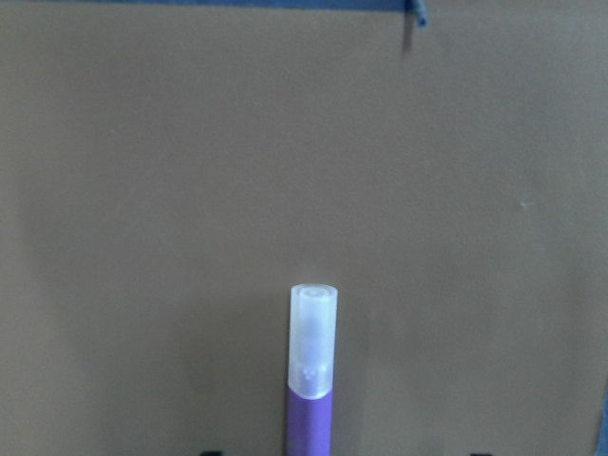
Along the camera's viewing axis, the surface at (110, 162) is 145mm out.
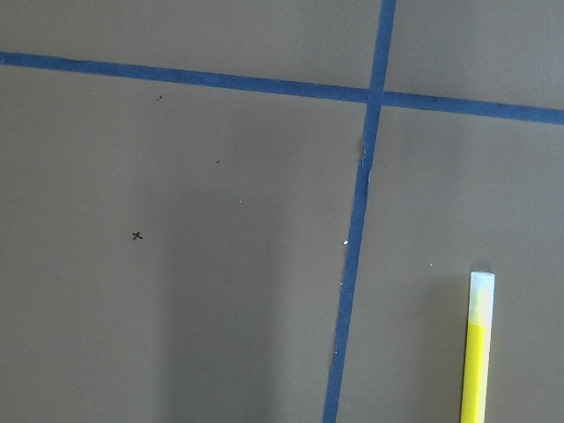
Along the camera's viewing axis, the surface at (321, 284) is 306mm out.
